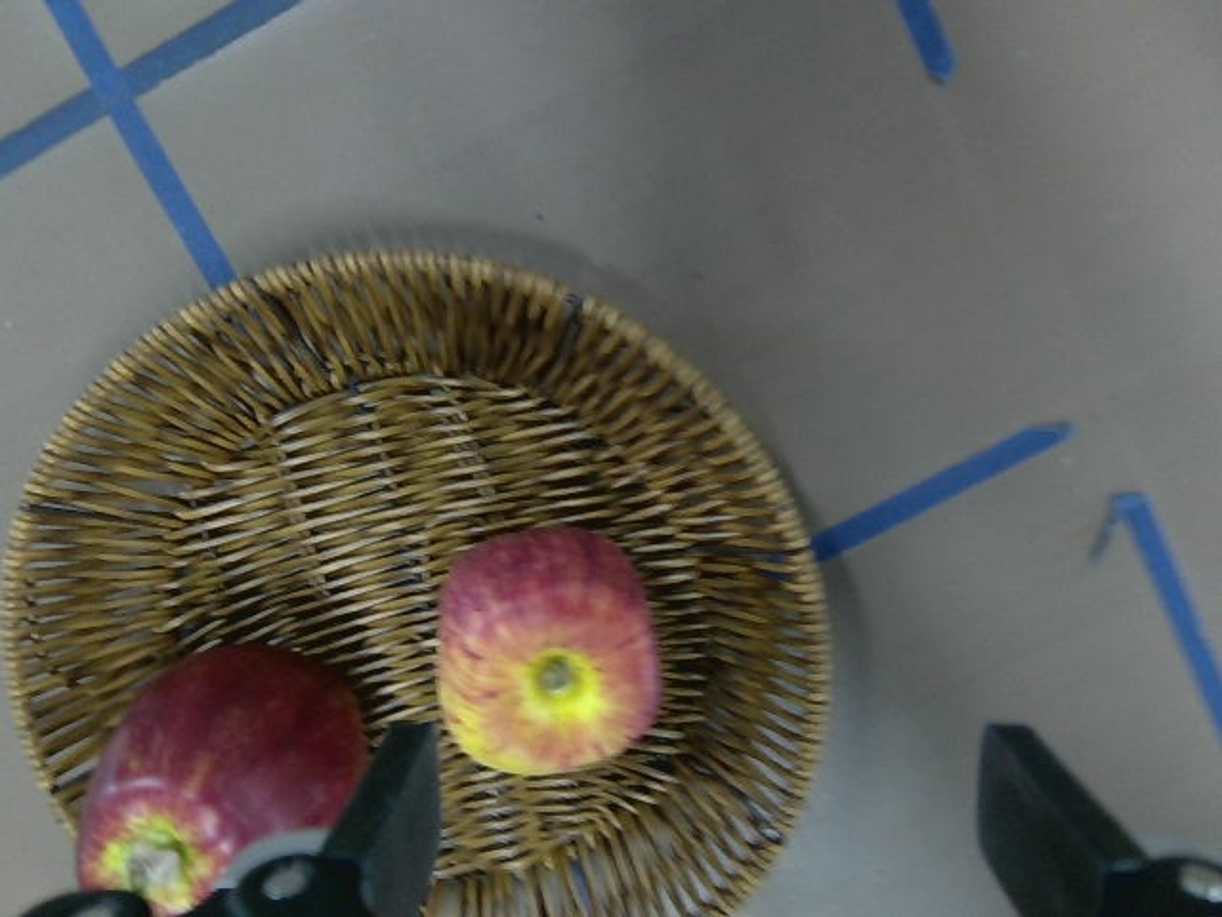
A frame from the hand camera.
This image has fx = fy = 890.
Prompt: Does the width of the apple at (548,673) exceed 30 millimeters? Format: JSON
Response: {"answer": true}

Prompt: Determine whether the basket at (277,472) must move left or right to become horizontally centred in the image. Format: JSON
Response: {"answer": "right"}

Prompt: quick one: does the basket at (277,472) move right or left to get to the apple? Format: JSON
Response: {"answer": "right"}

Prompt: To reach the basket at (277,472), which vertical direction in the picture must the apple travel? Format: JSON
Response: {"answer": "up"}

